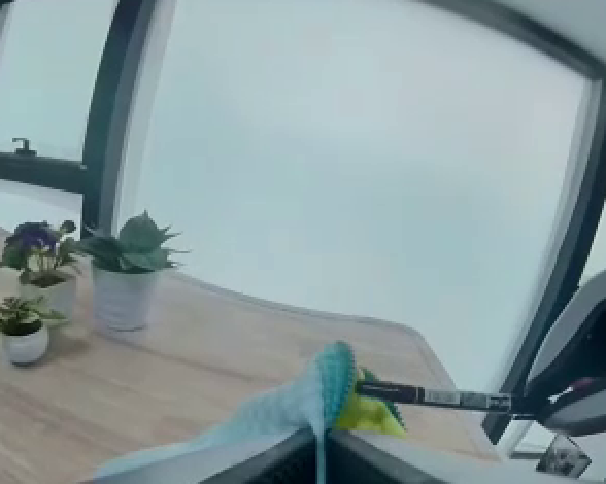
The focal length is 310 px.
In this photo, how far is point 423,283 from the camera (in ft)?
3.409

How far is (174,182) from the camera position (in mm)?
1055

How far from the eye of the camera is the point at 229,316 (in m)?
0.561

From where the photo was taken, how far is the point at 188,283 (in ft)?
2.232

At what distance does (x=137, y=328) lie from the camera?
436mm

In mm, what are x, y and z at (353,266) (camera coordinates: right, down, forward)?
(172, 83, 1046)

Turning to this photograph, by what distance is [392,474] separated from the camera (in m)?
0.064

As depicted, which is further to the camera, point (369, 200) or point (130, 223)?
point (369, 200)

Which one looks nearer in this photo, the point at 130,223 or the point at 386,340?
the point at 130,223

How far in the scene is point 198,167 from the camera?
1039mm

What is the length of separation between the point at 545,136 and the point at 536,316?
0.672 m

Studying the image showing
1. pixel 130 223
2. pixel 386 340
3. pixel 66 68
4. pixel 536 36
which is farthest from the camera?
pixel 66 68

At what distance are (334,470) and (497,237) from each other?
1143 mm

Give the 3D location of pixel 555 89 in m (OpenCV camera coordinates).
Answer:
(0.901, -0.584, 0.898)

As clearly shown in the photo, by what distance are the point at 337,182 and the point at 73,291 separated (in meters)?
0.800

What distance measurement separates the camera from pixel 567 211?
0.947 metres

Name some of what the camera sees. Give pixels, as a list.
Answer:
- pen (442, 400)

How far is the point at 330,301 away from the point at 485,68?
0.974 meters
